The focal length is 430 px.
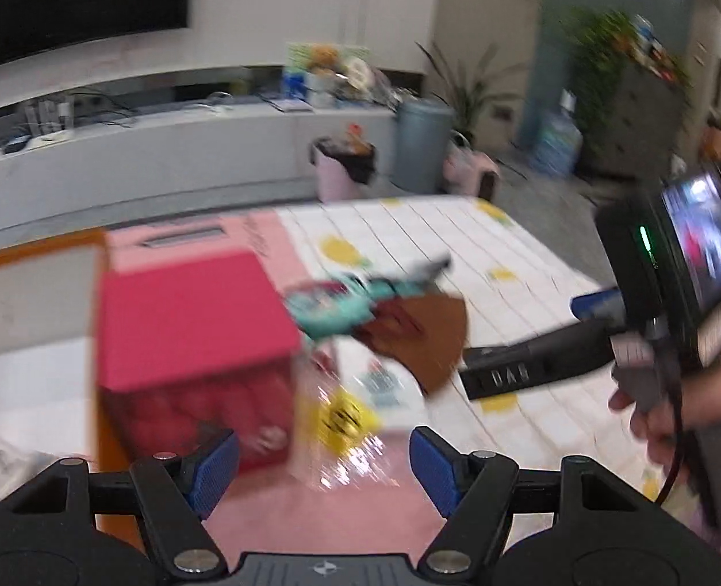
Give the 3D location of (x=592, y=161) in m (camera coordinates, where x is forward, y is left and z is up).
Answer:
(2.475, -1.548, 0.897)

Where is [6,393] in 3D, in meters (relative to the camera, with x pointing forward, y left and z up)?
(0.275, 0.310, -0.080)

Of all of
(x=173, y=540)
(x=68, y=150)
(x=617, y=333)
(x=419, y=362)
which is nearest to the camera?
(x=173, y=540)

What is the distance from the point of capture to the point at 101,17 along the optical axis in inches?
45.09

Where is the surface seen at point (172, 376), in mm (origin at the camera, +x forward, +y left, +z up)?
(193, 91, -40)

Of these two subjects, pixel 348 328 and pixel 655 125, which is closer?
pixel 348 328

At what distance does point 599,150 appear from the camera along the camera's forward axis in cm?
239.0

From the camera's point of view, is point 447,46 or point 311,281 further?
point 447,46

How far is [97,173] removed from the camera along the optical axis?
1363mm

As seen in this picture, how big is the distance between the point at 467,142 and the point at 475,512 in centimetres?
205.7

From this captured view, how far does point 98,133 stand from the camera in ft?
4.307

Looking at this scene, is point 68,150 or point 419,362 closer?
point 419,362

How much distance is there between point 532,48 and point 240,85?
1.673m

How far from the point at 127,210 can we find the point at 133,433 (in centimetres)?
147.3

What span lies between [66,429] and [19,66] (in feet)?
5.772

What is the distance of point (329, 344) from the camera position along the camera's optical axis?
1.207ft

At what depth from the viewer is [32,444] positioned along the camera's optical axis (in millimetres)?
245

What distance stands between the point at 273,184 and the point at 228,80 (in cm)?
52.7

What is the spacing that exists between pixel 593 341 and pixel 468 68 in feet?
7.500

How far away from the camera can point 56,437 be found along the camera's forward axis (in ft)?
0.838

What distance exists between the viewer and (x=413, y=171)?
69.93 inches

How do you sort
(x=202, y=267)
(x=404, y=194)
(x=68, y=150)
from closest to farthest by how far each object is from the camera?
1. (x=202, y=267)
2. (x=68, y=150)
3. (x=404, y=194)

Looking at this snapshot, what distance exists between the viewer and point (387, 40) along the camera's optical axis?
1.797m
